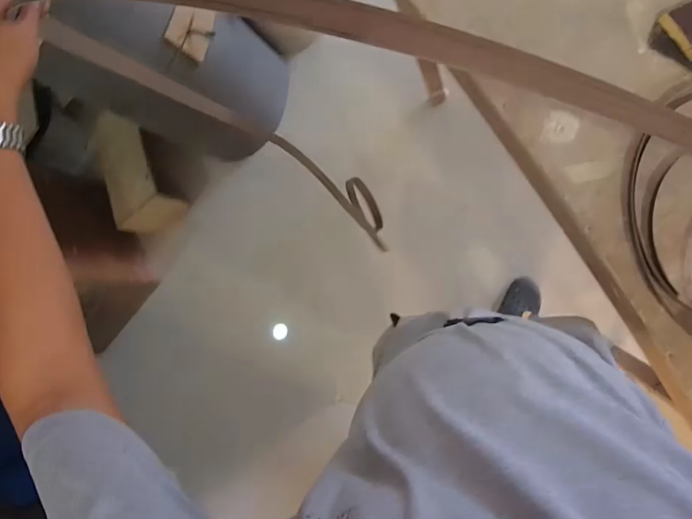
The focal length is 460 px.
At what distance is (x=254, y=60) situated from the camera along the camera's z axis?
48.42 inches

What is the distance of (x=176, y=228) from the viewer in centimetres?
149.6

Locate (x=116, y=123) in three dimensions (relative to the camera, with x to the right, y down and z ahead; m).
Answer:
(-0.795, -0.419, 1.354)

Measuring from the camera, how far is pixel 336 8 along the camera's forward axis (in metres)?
0.22

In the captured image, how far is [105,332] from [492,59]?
1.84m

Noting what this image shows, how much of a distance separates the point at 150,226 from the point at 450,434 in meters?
1.45

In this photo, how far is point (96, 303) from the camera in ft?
5.24

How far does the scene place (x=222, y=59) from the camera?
109.9cm

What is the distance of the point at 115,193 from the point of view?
144.7cm

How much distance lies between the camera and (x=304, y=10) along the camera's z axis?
21.7 centimetres

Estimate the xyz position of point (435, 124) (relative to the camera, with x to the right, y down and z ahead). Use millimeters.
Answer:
(265, -414, 1351)

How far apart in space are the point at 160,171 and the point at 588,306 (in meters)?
1.43

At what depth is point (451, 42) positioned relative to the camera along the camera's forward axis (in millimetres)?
226

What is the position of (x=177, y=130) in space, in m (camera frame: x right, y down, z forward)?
(-0.565, -0.392, 1.375)

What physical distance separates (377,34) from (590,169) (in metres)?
0.42

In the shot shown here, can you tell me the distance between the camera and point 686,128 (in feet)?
0.73

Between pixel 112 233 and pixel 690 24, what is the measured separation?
5.585 feet
